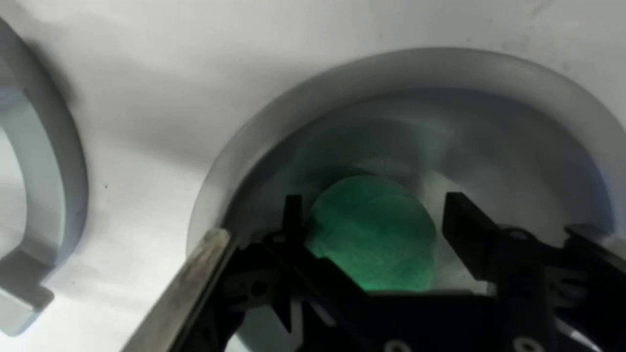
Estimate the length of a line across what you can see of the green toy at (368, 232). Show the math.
True size ≈ 4.9 cm
Edge pixels: (307, 229), (437, 236)
Size in pixels = sqrt((437 - 307)^2 + (236 - 229)^2) = 130 px
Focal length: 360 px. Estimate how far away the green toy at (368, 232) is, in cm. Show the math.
Distance from the camera = focal length * true size / size in pixels = 360 * 4.9 / 130 = 13.6 cm
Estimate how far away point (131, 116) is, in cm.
12.8
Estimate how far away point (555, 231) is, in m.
0.146
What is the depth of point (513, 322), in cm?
7.5
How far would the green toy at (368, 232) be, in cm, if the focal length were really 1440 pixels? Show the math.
Distance from the camera = focal length * true size / size in pixels = 1440 * 4.9 / 130 = 54.3 cm
